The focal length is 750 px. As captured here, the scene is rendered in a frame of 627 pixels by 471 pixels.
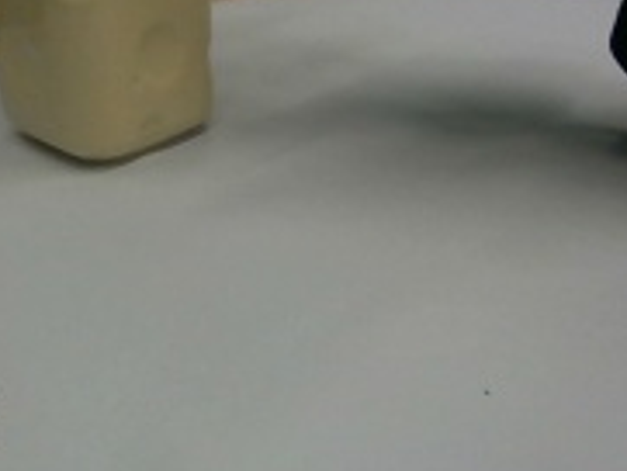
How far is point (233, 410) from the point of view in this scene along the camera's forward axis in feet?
0.691

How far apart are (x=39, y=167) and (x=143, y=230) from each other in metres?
0.080

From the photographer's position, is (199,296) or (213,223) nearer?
(199,296)

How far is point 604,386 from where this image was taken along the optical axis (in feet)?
0.741

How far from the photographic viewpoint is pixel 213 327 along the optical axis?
0.242m

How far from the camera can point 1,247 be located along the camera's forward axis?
0.279 meters

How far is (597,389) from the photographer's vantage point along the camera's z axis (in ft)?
0.734

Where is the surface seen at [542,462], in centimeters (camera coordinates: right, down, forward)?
(6.0, 6.0, 19.9)

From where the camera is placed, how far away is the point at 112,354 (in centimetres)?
22.9

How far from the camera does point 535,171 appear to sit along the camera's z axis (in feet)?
1.144

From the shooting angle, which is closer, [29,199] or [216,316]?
[216,316]

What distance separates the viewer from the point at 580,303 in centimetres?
26.1

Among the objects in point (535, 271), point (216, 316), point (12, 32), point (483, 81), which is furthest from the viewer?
point (483, 81)

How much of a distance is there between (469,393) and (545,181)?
0.149 metres

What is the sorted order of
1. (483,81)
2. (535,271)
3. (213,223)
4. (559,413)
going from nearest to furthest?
(559,413)
(535,271)
(213,223)
(483,81)

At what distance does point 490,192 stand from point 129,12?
17.0 cm

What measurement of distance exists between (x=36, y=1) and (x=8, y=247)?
4.09 inches

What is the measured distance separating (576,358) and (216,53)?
329mm

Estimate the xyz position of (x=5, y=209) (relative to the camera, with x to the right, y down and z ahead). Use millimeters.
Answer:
(-128, -11, 305)

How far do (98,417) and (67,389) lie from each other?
16mm

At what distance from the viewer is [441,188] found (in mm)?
333

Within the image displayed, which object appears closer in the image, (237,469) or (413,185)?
(237,469)

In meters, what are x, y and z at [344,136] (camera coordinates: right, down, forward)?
(0.015, -0.049, 0.377)
